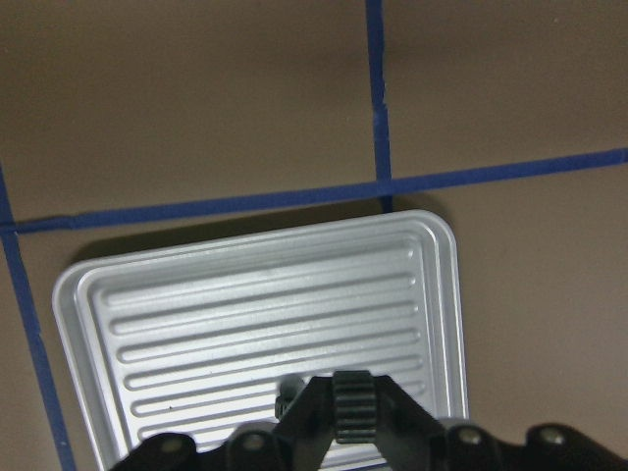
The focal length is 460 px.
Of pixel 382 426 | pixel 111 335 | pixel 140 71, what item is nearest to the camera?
pixel 382 426

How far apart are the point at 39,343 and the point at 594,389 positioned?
39.6cm

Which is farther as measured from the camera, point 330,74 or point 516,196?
point 516,196

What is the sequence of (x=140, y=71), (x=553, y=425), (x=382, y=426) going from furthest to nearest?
(x=140, y=71) → (x=382, y=426) → (x=553, y=425)

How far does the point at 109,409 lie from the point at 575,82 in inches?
14.90

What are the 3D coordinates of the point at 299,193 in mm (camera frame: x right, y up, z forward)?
(-11, 27, 295)

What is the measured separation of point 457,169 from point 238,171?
14.2cm

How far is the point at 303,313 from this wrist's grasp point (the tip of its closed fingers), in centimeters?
15.2

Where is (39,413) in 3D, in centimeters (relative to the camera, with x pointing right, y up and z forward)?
(-19.0, -12.3, 31.3)

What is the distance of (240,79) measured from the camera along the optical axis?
0.279 m

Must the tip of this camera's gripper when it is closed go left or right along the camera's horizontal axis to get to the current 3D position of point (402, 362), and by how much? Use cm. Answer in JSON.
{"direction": "right", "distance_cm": 5.0}

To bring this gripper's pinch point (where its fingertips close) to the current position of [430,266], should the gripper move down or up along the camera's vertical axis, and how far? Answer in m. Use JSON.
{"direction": "up", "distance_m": 0.037}

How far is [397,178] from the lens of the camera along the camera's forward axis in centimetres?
29.8

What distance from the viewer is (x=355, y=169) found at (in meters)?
0.295

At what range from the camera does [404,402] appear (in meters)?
0.127

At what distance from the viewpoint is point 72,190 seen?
285 millimetres

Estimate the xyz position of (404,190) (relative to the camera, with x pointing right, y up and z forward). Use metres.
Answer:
(0.058, 0.029, 0.300)

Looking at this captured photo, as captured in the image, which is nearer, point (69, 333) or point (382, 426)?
point (382, 426)

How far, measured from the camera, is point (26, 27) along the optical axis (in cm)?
26.5

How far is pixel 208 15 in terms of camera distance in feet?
0.886

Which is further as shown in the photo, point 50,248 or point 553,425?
point 50,248

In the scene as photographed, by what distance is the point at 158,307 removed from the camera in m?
0.302

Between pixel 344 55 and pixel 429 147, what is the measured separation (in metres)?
0.079

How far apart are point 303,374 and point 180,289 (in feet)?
0.339

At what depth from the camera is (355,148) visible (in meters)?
0.292

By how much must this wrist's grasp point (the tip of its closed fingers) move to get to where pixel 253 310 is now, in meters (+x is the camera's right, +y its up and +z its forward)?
(-0.054, 0.007, 0.149)

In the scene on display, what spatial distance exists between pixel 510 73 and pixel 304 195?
152mm
